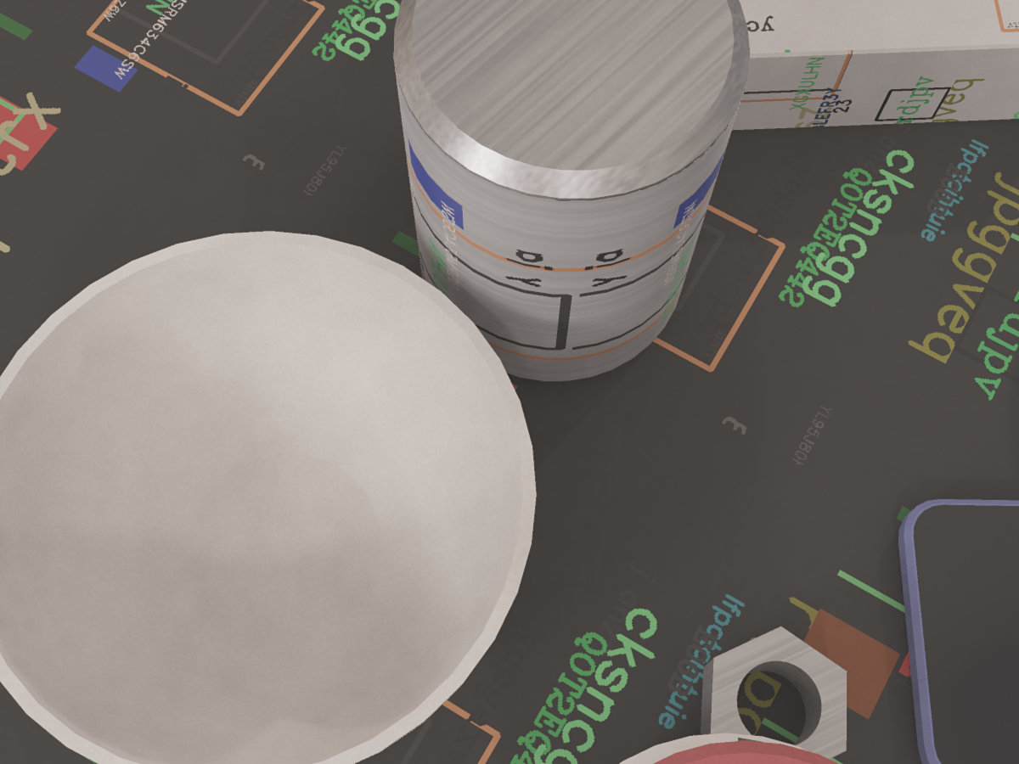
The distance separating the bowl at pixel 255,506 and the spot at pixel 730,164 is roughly 0.169 m.
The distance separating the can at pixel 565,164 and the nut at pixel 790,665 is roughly 0.138 m.
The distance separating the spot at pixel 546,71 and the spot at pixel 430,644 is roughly 0.137 m.
